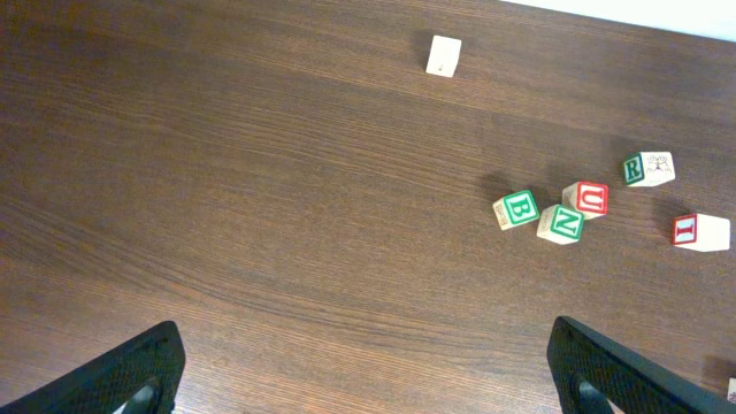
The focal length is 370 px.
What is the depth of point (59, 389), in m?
0.062
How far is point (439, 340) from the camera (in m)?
0.371
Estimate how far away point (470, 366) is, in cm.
36.6
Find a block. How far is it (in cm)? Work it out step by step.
Location: (702, 230)
Endpoints: (700, 214), (700, 251)
Apparent size = 251 - 214 = 37 px
True size ≈ 3.6 cm
Depth = focal length × true size / apparent size = 370 × 3.6 / 37 = 36.0 cm
